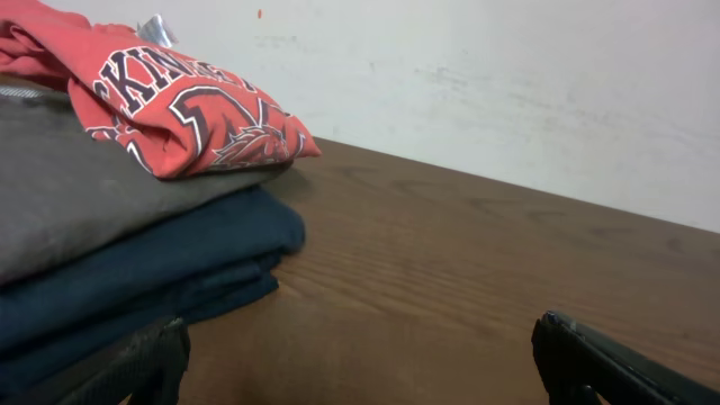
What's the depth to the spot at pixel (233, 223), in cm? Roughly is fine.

about 29 centimeters

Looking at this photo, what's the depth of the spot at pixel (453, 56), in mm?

about 529 millimeters

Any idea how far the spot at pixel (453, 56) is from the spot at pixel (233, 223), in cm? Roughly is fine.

about 41 centimeters

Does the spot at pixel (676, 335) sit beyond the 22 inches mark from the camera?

no

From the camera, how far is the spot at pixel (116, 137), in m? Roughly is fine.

about 0.26 meters

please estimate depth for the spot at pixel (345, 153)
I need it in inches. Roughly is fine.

about 23 inches

